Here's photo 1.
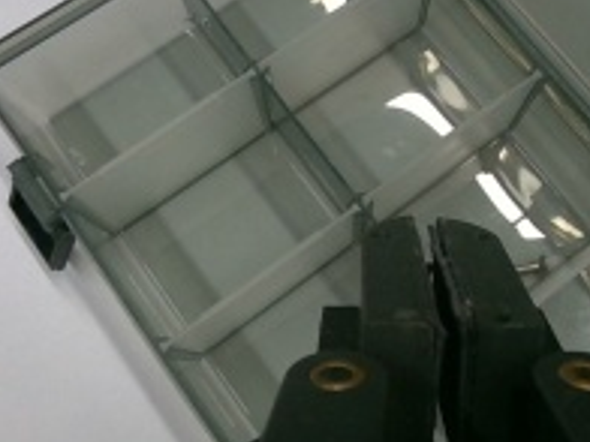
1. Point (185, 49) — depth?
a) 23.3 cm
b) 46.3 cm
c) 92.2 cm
a
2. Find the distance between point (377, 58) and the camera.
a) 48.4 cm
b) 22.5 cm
b
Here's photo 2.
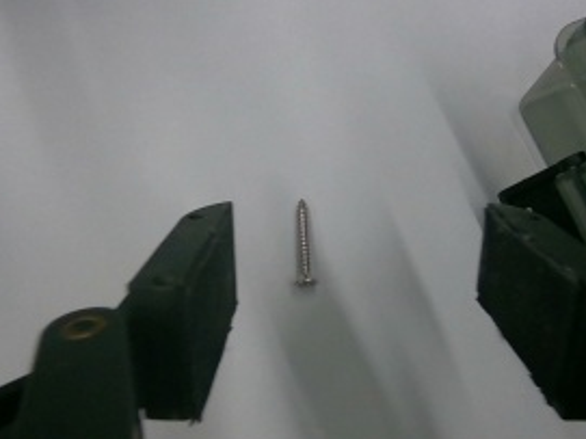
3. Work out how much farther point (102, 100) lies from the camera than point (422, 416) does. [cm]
2.7 cm
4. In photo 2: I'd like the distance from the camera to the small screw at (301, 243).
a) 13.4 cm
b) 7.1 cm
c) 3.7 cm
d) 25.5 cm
a
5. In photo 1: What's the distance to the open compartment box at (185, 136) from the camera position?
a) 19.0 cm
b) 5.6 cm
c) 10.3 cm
a
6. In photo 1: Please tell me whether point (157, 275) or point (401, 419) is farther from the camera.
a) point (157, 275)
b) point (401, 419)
a
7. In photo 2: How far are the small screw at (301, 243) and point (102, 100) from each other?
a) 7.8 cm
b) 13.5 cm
a
